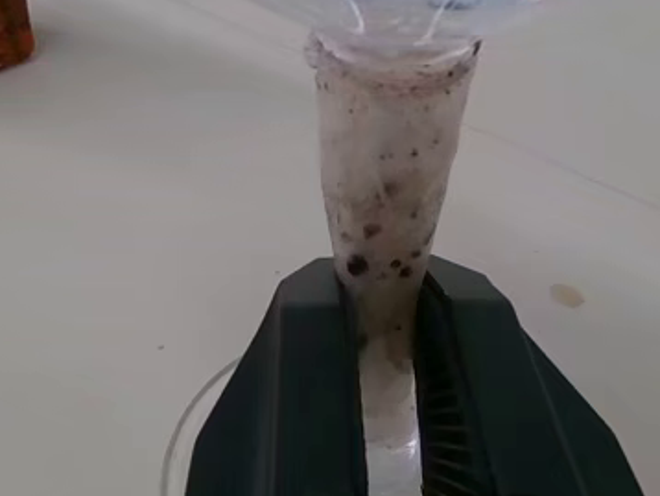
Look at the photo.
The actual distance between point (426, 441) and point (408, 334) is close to 14 millimetres.
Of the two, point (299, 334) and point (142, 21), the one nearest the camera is point (299, 334).
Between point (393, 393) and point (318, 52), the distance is 45 millimetres.
